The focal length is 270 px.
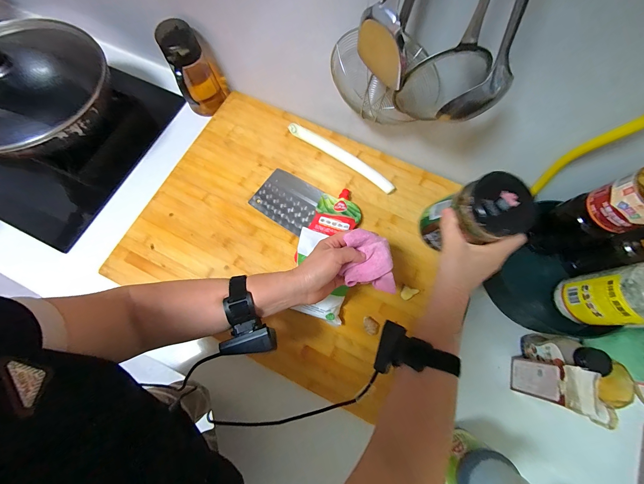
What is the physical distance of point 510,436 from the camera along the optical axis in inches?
19.13

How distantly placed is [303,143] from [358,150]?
0.127m

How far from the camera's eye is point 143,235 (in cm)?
56.4

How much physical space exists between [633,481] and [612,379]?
18.6cm

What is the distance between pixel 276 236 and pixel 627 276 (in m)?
0.566

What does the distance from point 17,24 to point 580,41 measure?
3.232 ft

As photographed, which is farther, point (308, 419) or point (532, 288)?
point (532, 288)

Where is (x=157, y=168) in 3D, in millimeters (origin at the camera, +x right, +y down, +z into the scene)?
(-432, -191, 720)

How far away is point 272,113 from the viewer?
26.13 inches

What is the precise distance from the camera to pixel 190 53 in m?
0.553

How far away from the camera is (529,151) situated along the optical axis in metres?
0.468

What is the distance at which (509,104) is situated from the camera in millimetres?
429

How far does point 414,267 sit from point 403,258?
27mm

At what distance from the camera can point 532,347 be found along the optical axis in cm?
49.8

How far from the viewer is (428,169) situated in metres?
0.610

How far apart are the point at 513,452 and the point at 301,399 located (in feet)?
1.255

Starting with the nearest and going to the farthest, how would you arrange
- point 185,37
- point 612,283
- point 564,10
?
point 564,10 < point 612,283 < point 185,37

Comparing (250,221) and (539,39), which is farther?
(250,221)

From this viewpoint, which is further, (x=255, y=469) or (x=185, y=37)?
(x=185, y=37)

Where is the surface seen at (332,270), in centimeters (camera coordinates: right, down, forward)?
(1.4, 3.8, 36.9)

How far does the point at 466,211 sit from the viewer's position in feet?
1.178

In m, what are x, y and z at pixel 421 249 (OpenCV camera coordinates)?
(0.199, 0.015, 0.552)

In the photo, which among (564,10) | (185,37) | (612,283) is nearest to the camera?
(564,10)
